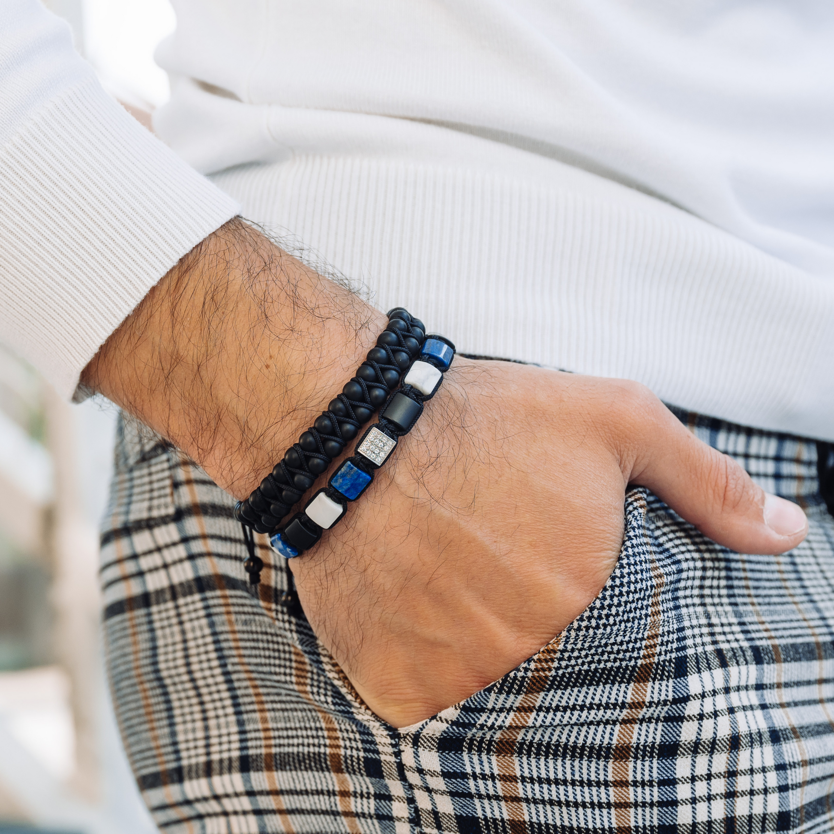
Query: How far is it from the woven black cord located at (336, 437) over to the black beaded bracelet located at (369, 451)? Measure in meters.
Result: ~0.009 m.
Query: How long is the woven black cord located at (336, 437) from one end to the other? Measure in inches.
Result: ~2.6 in.
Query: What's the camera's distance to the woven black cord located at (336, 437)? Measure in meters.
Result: ~0.248 m.
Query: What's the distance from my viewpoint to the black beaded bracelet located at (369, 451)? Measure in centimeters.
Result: ~24.8 cm.
